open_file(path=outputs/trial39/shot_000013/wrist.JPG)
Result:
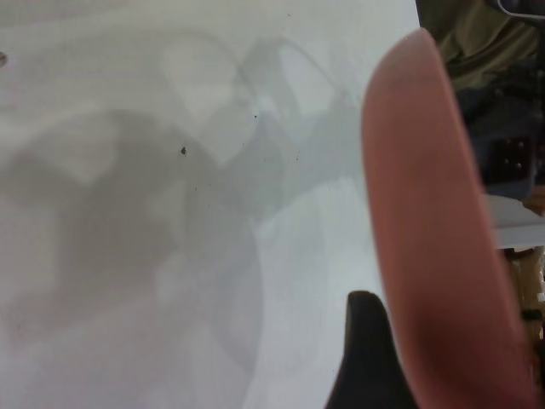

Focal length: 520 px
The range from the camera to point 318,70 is 45.7 centimetres.
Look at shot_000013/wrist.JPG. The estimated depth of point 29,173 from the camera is 23.6 centimetres.
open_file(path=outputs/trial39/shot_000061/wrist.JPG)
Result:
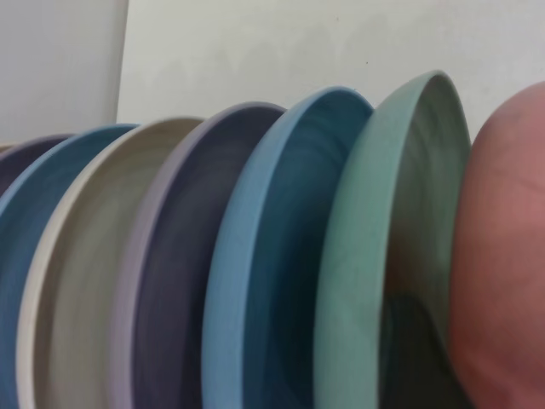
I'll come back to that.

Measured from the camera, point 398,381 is 9.0 centimetres away.
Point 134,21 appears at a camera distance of 43.3 centimetres.
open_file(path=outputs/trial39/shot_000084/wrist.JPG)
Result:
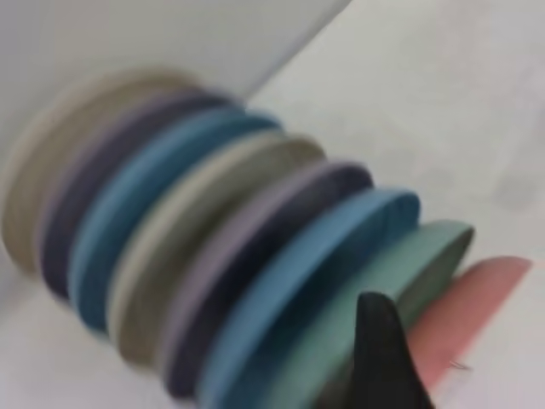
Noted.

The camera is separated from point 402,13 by 55.2 centimetres.
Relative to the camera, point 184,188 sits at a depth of 27.6 centimetres.
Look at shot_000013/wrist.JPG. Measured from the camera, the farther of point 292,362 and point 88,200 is point 292,362.
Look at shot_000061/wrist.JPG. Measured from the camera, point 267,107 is 22.4 centimetres away.
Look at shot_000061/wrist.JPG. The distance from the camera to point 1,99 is 35.6 centimetres.
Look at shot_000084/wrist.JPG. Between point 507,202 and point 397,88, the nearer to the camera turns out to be point 507,202.
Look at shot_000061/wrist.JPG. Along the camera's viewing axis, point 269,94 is 37.8 centimetres out.
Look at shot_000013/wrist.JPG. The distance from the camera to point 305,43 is 44.3 centimetres.
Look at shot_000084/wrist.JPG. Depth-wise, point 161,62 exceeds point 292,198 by 16.7 centimetres.
